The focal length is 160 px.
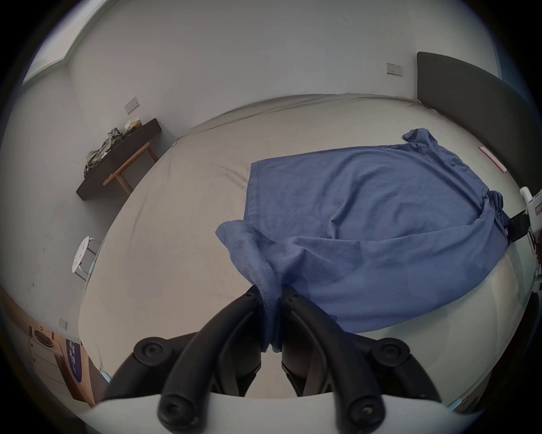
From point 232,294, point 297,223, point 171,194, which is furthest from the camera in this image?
point 171,194

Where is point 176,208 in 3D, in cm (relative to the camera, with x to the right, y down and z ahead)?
(-24.1, -2.4, 36.3)

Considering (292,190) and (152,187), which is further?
(152,187)

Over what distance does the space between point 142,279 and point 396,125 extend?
2.962 ft

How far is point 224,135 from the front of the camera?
0.646 m

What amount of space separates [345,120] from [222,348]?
0.680m

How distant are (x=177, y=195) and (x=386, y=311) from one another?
50.4cm

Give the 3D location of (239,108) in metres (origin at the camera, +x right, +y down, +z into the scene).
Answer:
(-0.235, -0.810, 1.001)

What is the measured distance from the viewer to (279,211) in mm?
273

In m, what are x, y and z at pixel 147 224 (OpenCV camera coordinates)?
(-0.342, 0.019, 0.357)

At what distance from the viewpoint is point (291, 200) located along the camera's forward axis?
28.2 cm

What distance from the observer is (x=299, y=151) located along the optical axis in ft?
1.289

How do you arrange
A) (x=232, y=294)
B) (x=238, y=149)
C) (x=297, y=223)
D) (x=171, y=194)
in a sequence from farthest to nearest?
1. (x=238, y=149)
2. (x=171, y=194)
3. (x=297, y=223)
4. (x=232, y=294)

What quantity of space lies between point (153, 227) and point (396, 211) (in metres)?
0.528

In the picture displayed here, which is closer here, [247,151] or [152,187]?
[247,151]

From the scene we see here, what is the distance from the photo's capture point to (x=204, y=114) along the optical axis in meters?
1.028

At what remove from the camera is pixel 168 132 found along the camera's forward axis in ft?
3.582

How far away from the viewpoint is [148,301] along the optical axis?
0.211 m

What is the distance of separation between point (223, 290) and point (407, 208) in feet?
1.061

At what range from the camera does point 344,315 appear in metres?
0.138

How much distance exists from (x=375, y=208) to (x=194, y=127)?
4.390ft

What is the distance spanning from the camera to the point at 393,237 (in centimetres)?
18.7

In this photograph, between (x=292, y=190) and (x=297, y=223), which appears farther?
(x=292, y=190)
